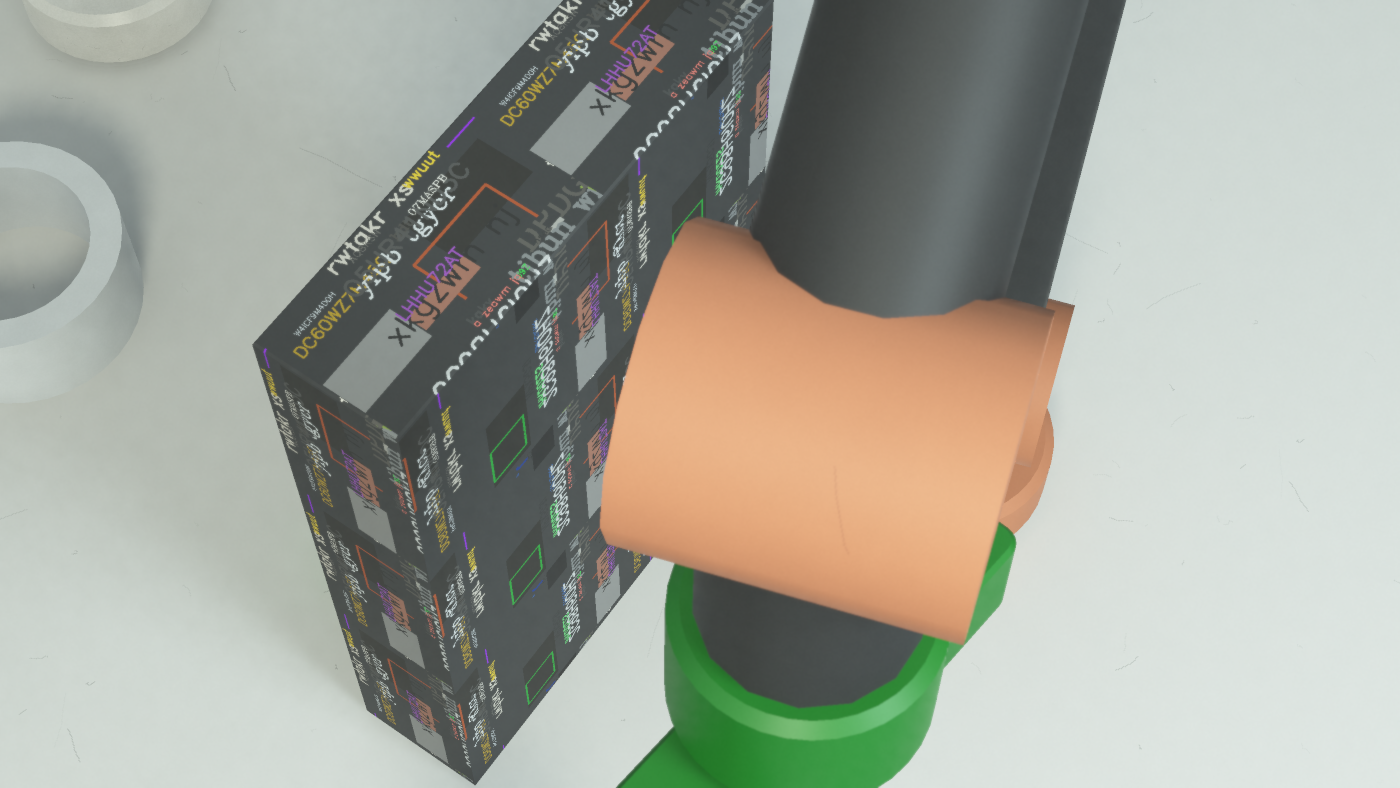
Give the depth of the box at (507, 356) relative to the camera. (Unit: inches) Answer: roughly 30.2 inches
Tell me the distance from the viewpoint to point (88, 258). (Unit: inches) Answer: roughly 41.4 inches
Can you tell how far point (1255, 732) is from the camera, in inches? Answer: roughly 39.6 inches
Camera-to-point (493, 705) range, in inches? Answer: roughly 37.6 inches
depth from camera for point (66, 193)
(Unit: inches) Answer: roughly 42.4 inches
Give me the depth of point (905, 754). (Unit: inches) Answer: roughly 21.7 inches
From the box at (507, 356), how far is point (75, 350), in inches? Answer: roughly 13.9 inches
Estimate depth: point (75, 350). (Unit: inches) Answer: roughly 41.5 inches
